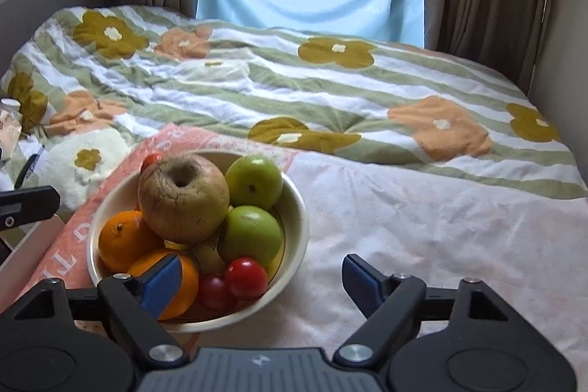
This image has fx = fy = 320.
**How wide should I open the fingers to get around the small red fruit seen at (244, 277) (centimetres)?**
3.2cm

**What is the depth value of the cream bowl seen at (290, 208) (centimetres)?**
28.6cm

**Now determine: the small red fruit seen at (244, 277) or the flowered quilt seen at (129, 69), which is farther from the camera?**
The flowered quilt

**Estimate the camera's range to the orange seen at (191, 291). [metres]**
0.212m

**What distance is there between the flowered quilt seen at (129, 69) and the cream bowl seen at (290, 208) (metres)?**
0.951m

